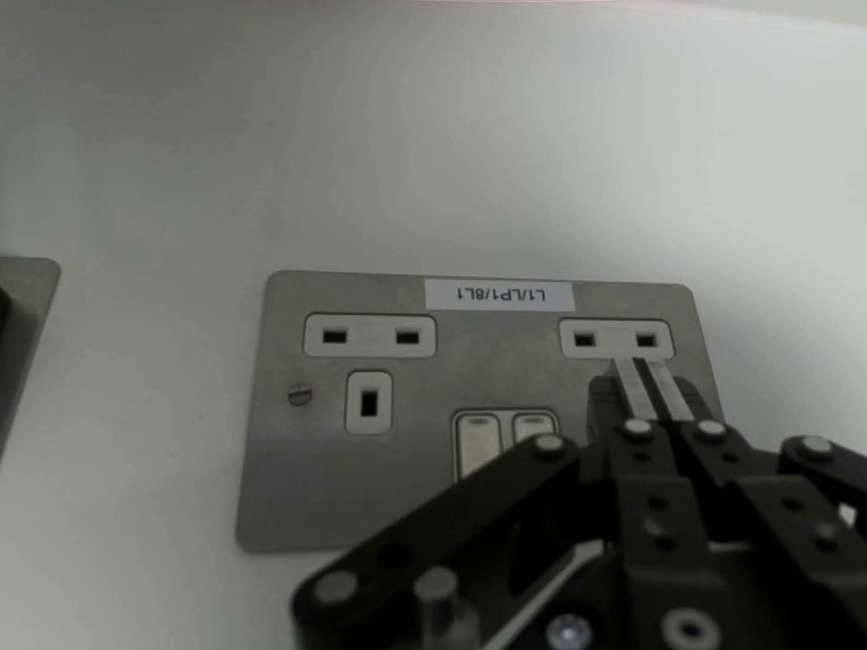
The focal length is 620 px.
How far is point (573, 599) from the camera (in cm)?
8.3
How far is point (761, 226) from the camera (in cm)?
25.0
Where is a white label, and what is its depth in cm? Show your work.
Location: (456, 294)
Endpoints: (425, 293), (573, 296)
Span in pixels = sqrt((573 - 425)^2 + (296 - 293)^2) = 148 px
Physical span: about 5.1 cm
Depth = focal length * physical span / span in pixels = 620 * 5.1 / 148 = 21.4 cm
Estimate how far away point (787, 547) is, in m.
0.09
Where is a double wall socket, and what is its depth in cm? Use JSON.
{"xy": [415, 371], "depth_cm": 19.2}
